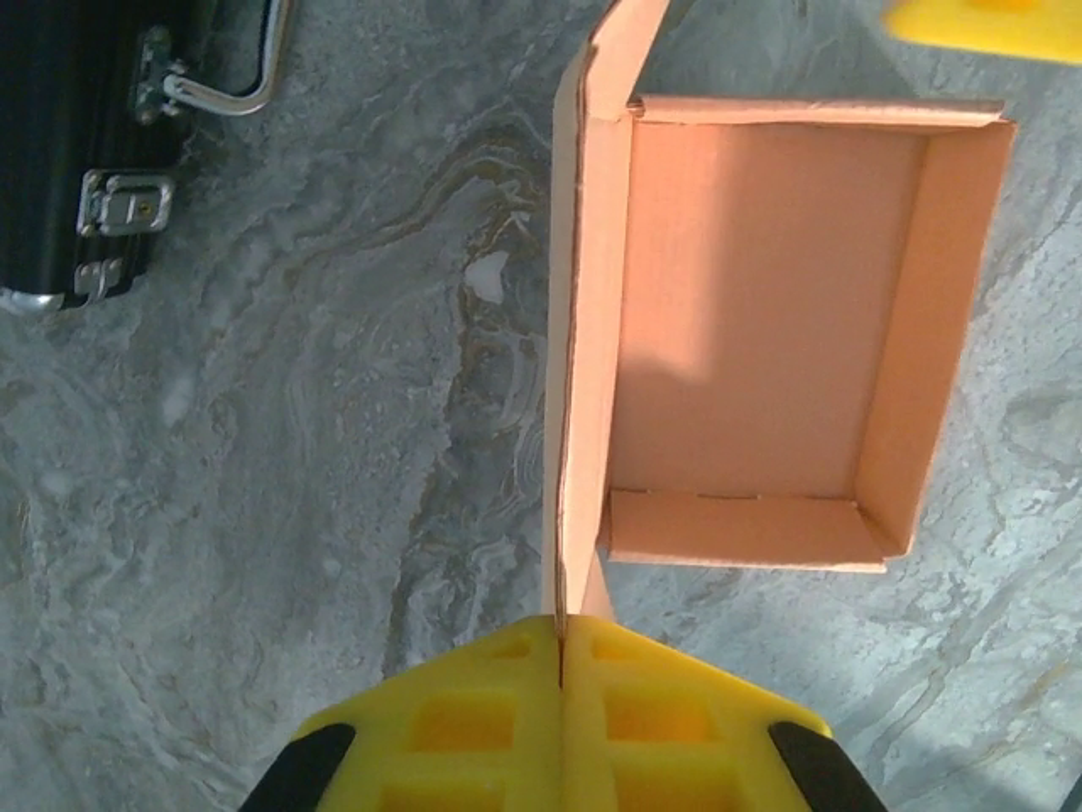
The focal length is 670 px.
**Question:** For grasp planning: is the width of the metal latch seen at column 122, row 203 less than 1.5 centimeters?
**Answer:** No

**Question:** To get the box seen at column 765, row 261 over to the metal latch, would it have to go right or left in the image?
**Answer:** Left

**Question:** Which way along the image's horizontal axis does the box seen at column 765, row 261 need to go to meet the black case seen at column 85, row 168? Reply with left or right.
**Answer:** Left

